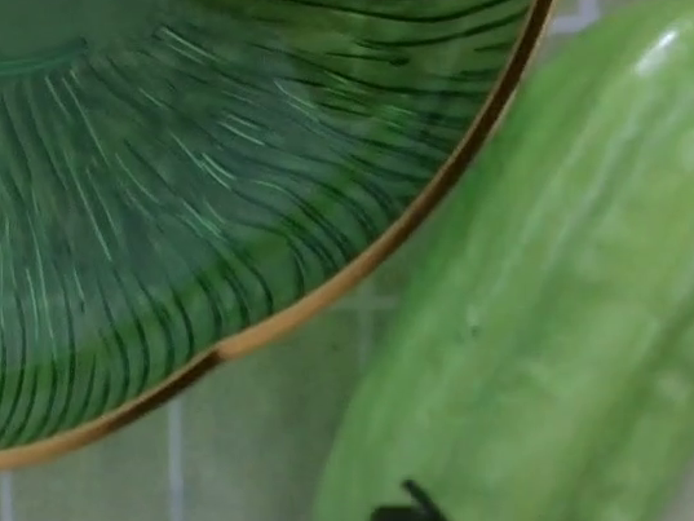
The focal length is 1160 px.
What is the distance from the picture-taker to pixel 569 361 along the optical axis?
0.564ft

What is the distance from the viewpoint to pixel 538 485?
6.80 inches

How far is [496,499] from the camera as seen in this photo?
0.564 ft

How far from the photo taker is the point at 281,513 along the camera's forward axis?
0.762 ft
